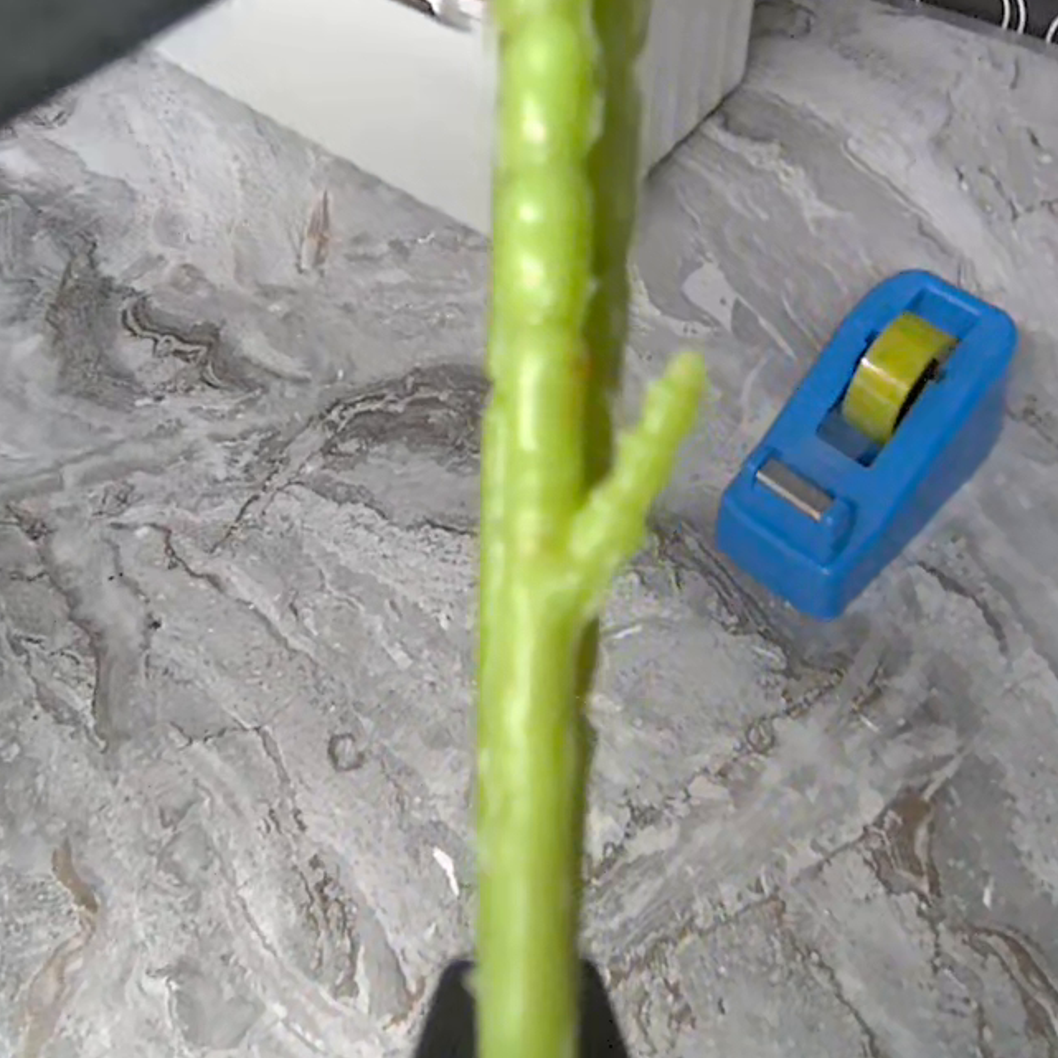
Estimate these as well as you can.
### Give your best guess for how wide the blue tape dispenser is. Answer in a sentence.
The breadth of the blue tape dispenser is about 6.2 centimetres.

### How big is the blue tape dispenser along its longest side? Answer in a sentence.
Tip to tip, the blue tape dispenser measures about 12.5 centimetres.

